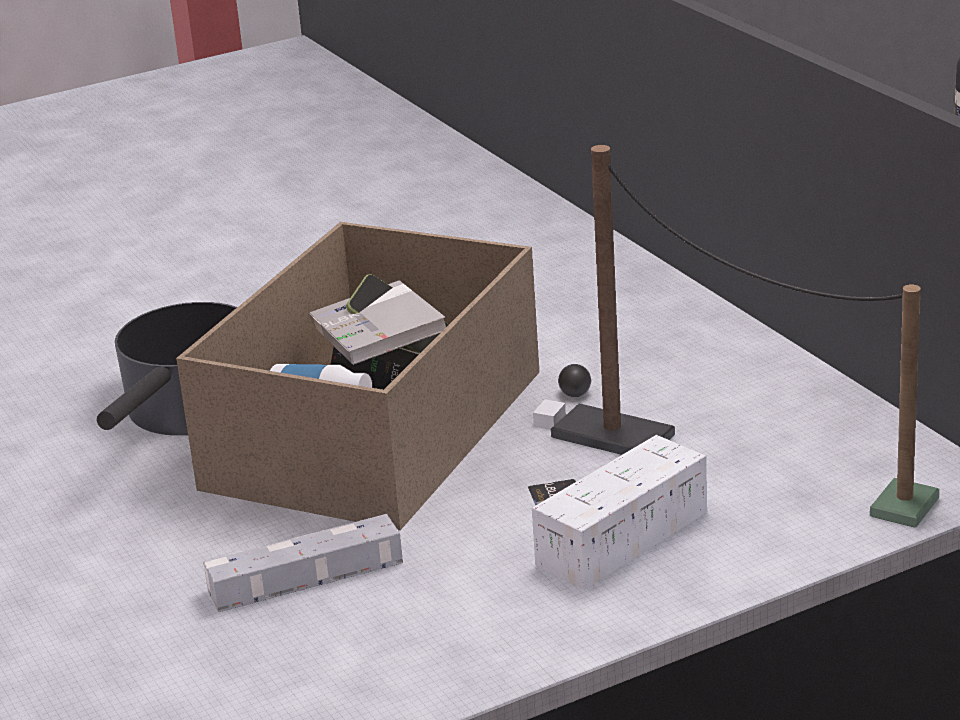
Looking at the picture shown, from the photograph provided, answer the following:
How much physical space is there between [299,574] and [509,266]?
48.5 centimetres

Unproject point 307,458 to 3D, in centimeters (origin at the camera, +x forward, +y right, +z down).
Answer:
(226.4, -18.8, 10.7)

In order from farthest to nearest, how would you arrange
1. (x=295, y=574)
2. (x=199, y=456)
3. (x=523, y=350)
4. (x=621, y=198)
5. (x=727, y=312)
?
(x=621, y=198) → (x=727, y=312) → (x=523, y=350) → (x=199, y=456) → (x=295, y=574)

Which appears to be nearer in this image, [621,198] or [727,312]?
[727,312]

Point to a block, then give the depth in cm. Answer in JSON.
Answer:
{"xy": [548, 414], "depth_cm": 242.0}

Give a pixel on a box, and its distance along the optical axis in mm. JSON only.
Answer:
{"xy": [303, 562], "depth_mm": 2150}

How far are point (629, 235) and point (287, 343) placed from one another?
0.605 metres

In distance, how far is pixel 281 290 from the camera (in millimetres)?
2458

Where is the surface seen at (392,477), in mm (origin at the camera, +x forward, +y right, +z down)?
(2225, -94, 126)

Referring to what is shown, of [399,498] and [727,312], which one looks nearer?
[399,498]

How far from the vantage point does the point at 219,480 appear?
233.6 centimetres

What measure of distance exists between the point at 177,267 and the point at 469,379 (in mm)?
692

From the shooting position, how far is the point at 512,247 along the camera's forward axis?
97.65 inches

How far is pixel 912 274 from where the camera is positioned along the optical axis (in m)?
2.319

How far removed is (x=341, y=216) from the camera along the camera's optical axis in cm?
302.0

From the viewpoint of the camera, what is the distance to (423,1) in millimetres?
3264

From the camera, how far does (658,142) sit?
2737 millimetres

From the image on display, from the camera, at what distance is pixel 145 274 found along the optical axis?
2887mm

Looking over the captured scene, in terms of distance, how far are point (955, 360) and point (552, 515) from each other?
1.659ft
